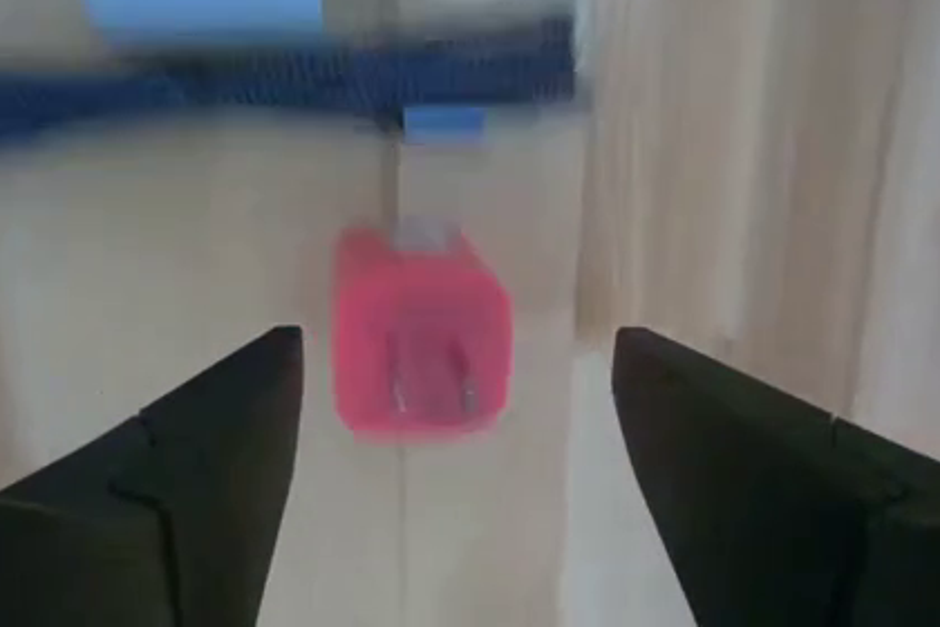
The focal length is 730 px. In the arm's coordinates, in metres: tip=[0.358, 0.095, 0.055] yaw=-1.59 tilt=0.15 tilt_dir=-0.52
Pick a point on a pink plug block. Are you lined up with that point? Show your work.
Pink plug block: pixel (421, 301)
Where the gripper would land: (437, 295)
Error right in the image ≈ -0.003 m
Error up in the image ≈ -0.001 m
Image right, in the arm's axes = (cos(yaw), sin(yaw)) = (cos(-1.59), sin(-1.59)) = (-0.019, -1.000)
Image up, in the arm's axes = (-sin(yaw), cos(yaw)) = (1.000, -0.019)
Move = error right × image right + error up × image up = -0.003 × (-0.019, -1.000) + (-0.001) × (1.000, -0.019) = (-0.001, 0.003) m
Goal = tip + move = (0.358, 0.095) + (-0.001, 0.003) = (0.357, 0.098) m
Length of the move = √((-0.001)² + 0.003²) = 0.003 m
Lined up (within 0.02 m)? 0.003 < 0.02, so yes
